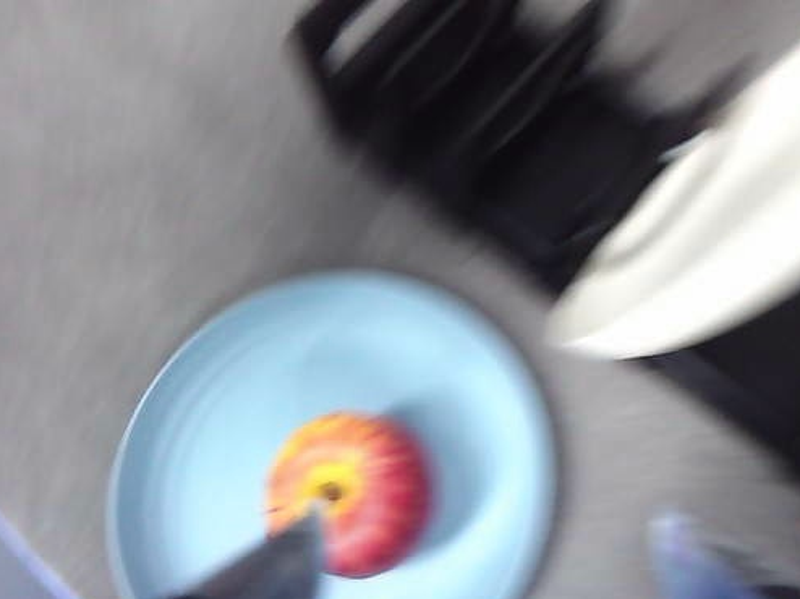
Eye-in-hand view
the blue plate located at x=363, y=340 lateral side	left
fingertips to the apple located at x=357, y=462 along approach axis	6 in
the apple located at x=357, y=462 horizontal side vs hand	left
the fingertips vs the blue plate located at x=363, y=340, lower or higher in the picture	lower
